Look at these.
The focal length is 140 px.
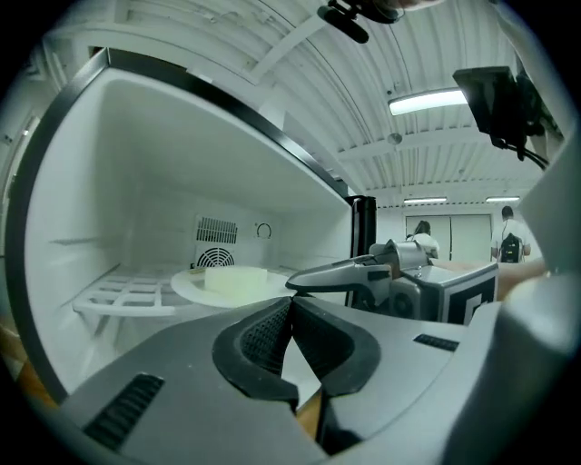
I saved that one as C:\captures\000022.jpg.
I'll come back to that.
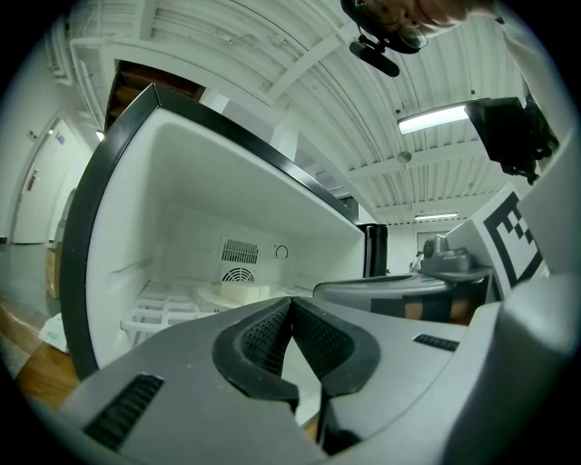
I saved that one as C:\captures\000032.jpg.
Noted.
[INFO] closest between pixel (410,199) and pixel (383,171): Pixel (383,171).
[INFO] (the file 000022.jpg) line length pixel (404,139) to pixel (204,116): 3385 mm.
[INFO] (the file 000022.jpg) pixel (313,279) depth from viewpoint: 143 mm.
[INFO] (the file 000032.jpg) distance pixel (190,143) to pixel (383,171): 3663 mm.
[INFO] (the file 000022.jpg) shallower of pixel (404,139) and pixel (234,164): Pixel (234,164).
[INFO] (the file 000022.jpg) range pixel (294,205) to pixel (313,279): 198 mm.
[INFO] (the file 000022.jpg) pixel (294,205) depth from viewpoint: 306 mm.
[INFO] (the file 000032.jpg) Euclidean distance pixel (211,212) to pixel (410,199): 5346 mm.
